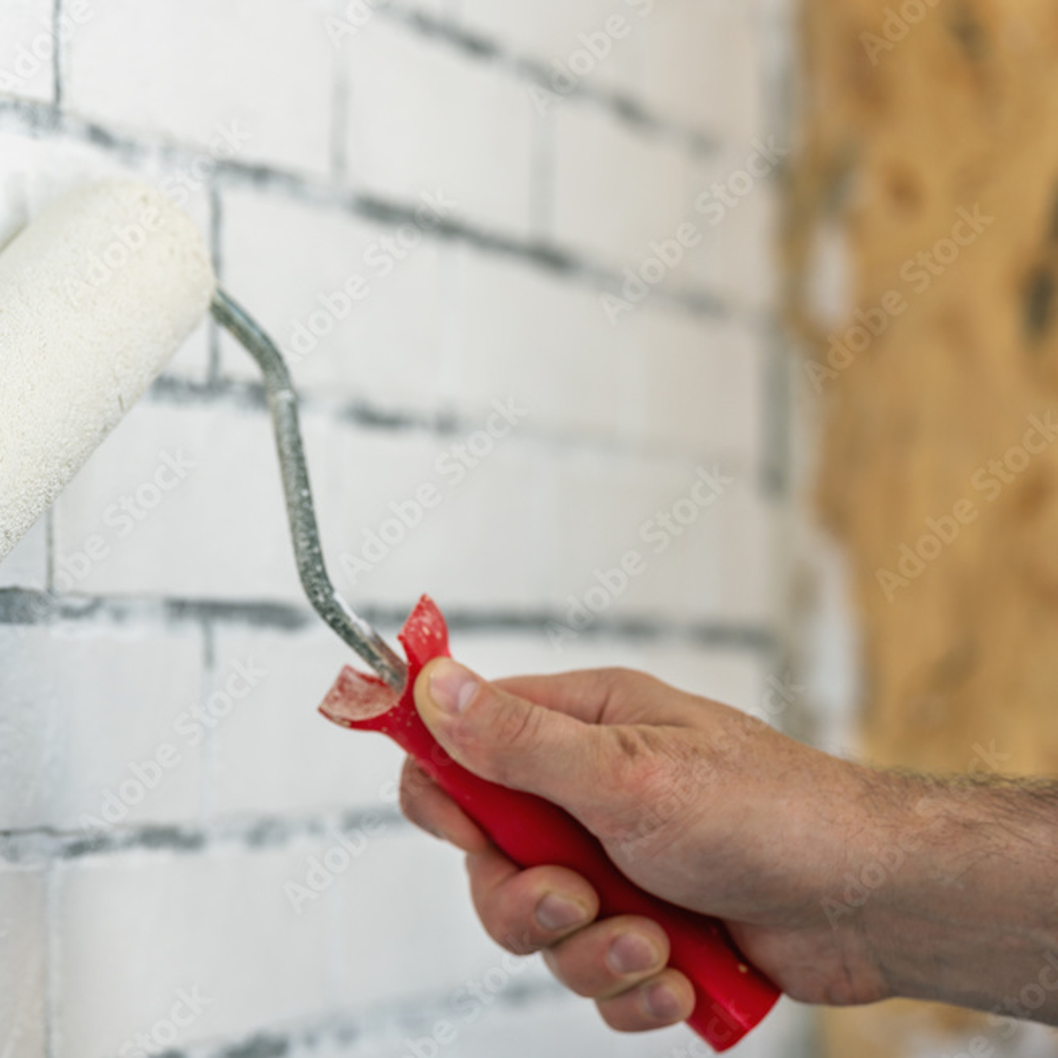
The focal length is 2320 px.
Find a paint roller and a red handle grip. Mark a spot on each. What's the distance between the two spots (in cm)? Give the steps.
Paint roller: at (60, 407), depth ≈ 50.2 cm
Red handle grip: at (559, 840), depth ≈ 54.6 cm
Offset in the image plane ≈ 15.1 cm
Depth offset = 54.6 - 50.2 = 4.4 cm
Distance = sqrt(offset in the image plane^2 + depth offset^2) = sqrt(15.1^2 + 4.4^2) = 15.7 cm
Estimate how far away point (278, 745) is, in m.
0.631
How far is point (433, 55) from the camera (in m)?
0.682
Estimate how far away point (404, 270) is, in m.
0.673
